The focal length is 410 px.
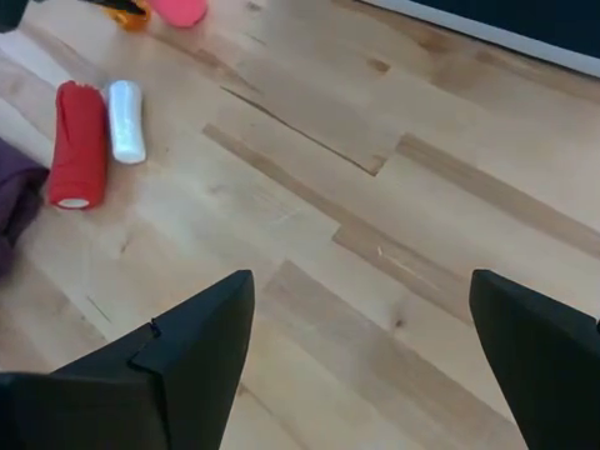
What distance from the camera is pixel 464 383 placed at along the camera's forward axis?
248mm

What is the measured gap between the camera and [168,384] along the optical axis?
6.1 centimetres

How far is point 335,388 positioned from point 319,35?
0.942 ft

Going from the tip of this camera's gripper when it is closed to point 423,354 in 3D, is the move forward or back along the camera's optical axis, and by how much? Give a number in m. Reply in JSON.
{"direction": "forward", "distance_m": 0.152}

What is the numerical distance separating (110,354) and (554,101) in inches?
12.68

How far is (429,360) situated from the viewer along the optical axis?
0.258 meters

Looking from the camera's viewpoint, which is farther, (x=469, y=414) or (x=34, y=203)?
(x=34, y=203)

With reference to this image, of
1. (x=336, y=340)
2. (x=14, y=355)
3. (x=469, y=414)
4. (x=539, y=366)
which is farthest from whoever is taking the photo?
(x=14, y=355)

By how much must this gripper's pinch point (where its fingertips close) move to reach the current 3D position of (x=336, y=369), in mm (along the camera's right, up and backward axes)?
(6, -79, -166)

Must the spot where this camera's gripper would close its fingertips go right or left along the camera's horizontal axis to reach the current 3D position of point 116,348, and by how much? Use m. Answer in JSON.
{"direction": "left", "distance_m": 0.049}

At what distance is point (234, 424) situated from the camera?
286mm

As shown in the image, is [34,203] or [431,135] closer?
[431,135]

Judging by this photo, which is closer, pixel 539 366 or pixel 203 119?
pixel 539 366

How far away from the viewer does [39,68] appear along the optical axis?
446mm

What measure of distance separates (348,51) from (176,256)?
22.1 centimetres

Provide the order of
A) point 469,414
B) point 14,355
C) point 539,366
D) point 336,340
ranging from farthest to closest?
point 14,355 > point 336,340 > point 469,414 > point 539,366

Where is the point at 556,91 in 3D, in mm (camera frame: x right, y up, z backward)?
(188, 98, -280)

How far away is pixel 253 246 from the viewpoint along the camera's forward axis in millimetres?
317

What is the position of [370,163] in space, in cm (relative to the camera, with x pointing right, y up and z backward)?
(5.4, 4.7, -30.7)

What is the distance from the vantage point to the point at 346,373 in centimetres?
27.2

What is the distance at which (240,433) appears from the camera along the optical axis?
0.284 metres

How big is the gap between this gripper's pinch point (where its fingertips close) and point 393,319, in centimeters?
17.6

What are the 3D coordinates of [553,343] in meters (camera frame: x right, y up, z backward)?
(0.047, -0.022, -0.071)

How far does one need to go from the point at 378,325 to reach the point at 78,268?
0.258 meters

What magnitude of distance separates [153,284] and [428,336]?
0.215m

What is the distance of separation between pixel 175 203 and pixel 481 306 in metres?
0.293

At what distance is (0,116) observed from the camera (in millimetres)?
441
